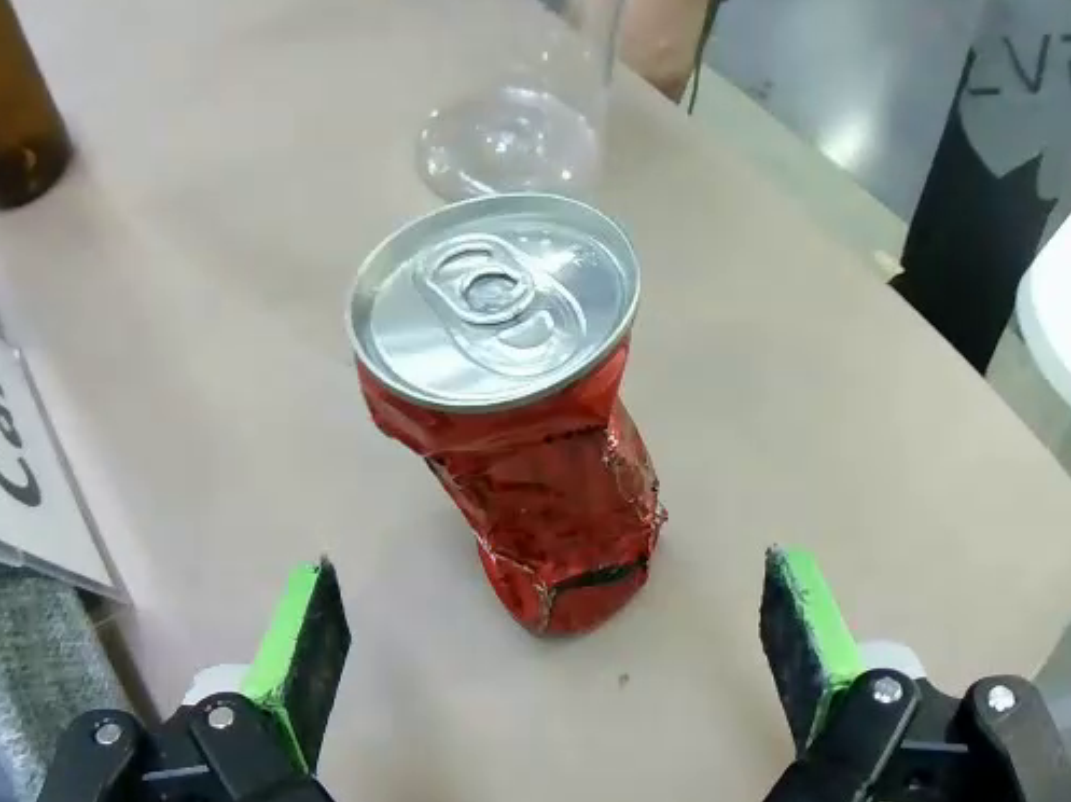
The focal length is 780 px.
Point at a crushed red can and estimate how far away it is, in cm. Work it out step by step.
Pixel: (494, 309)
Endpoints: (384, 431), (622, 405)
Span in the image = sqrt((622 - 384)^2 + (431 - 405)^2) = 239 px
Real span ≈ 4.1 cm
Distance from the camera = focal length * real span / span in the image = 780 * 4.1 / 239 = 13.4 cm
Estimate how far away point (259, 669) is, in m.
0.103
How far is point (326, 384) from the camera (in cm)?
25.7
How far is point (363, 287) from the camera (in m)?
0.132
